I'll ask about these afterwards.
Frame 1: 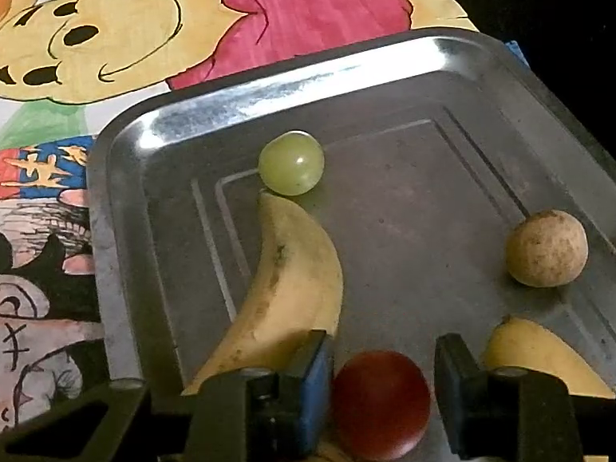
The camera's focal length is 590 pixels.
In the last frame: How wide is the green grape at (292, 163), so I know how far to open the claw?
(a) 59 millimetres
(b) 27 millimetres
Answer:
(b) 27 millimetres
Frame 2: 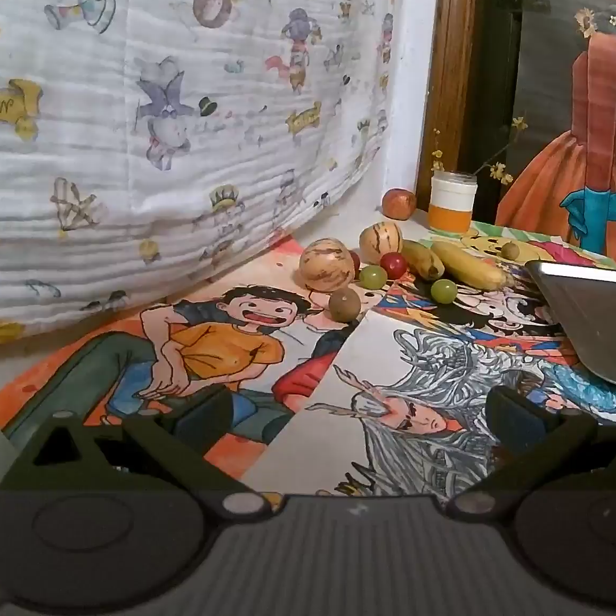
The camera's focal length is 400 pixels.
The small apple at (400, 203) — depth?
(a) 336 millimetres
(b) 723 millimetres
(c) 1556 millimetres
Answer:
(b) 723 millimetres
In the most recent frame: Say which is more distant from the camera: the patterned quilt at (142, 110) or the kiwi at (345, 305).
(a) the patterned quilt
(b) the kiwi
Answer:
(b) the kiwi
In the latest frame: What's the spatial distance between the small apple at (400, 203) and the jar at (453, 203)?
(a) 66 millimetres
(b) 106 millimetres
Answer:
(b) 106 millimetres
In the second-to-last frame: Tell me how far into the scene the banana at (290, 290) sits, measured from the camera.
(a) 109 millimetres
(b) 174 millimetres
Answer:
(b) 174 millimetres
